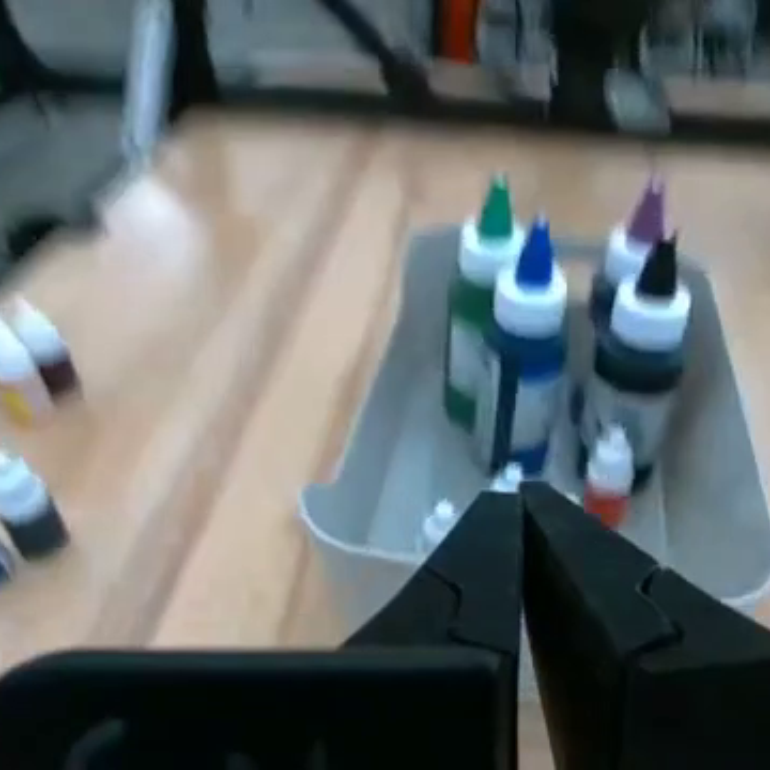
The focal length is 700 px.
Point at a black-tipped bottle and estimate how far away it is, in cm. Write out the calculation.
Location: (640, 341)
Endpoints: (596, 353), (682, 368)
Span in pixels = sqrt((682 - 596)^2 + (368 - 353)^2) = 87 px
Actual span: about 3.2 cm
Depth = focal length * actual span / span in pixels = 700 * 3.2 / 87 = 25.7 cm
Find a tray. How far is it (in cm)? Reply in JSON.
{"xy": [700, 525], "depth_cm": 27.0}
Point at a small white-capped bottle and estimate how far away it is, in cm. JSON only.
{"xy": [16, 490], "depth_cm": 25.4}
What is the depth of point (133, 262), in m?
0.450
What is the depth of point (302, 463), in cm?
32.0
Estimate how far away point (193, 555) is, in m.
0.280
